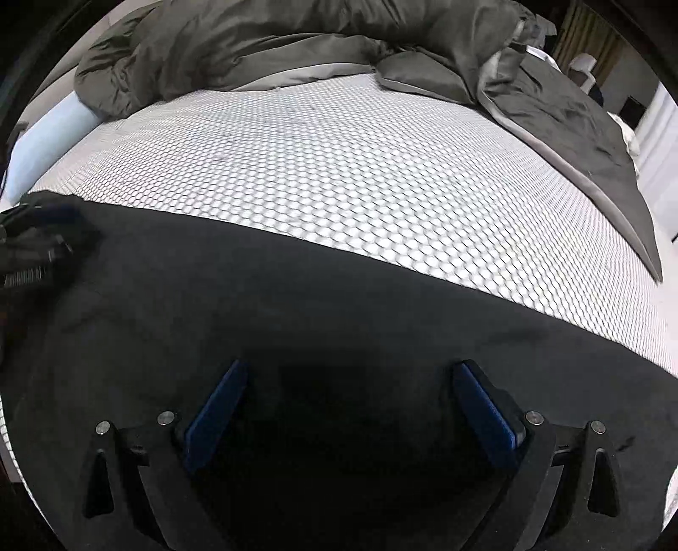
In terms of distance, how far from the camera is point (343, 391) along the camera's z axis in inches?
4.50

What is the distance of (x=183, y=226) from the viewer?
156mm

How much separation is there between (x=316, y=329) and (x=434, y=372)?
64mm

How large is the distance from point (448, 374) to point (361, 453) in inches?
2.27

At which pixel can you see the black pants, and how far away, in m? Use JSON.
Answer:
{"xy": [296, 305], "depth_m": 0.138}

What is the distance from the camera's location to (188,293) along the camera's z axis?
0.437ft

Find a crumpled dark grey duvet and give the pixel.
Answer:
[296,43]

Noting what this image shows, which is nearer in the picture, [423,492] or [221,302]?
[423,492]

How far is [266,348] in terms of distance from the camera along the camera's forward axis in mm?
124

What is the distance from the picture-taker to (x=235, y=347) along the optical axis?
4.79 inches

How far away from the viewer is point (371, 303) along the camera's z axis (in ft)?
0.464

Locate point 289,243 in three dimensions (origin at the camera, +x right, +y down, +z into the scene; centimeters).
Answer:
(-3.7, -2.6, 15.6)

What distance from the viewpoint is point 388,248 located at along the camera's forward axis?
14.9 cm

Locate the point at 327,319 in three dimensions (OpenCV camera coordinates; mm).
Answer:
(-11, 18, 135)

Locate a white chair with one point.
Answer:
[582,67]

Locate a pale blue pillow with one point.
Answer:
(45, 140)

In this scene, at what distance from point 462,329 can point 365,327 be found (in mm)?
55

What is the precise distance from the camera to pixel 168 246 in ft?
0.481

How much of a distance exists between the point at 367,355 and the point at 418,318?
3.5cm

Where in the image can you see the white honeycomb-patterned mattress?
(340, 170)
